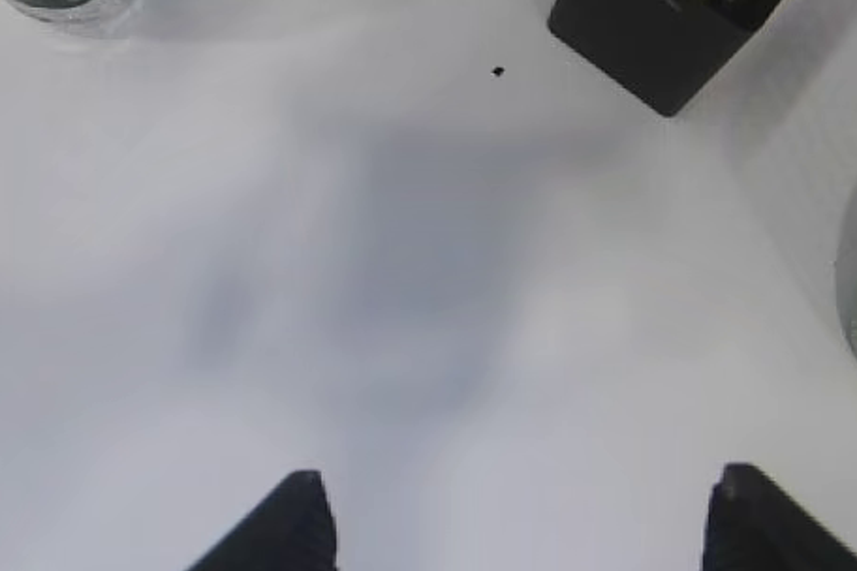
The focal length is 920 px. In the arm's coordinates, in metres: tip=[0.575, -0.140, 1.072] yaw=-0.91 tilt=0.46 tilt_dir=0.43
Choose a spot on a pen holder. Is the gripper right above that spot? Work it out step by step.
Pen holder: pixel (626, 12)
Spot straight below the gripper: (429, 375)
Offset right in the picture ≈ 0.078 m
Offset up in the picture ≈ 0.148 m
Picture right, in the arm's axes = (cos(yaw), sin(yaw)) = (cos(-0.91), sin(-0.91)) = (0.614, -0.790)
Picture up, in the arm's axes = (-sin(yaw), cos(yaw)) = (0.790, 0.614)
Move = offset right × picture right + offset up × picture up = 0.078 × (0.614, -0.790) + 0.148 × (0.790, 0.614) = (0.165, 0.029) m
New position = tip + move = (0.575, -0.140) + (0.165, 0.029) = (0.740, -0.111) m
Distance to move = √(0.165² + 0.029²) = 0.168 m
Lined up (within 0.02 m)? 0.168 ≥ 0.02, so no
